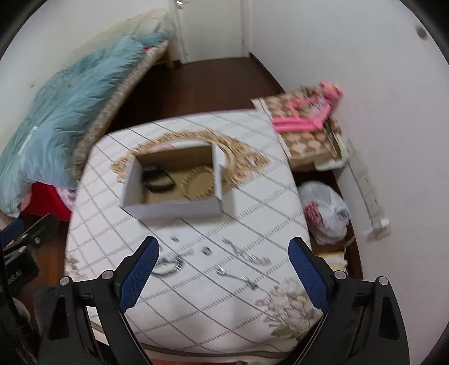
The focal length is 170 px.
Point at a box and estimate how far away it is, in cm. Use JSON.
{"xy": [141, 196], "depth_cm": 34.6}
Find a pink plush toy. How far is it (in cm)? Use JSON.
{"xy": [322, 105], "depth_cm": 63.3}
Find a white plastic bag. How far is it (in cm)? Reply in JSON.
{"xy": [318, 198], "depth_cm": 65.8}
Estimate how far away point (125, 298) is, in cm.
6.1
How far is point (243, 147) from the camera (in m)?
0.408
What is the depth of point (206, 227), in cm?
31.8
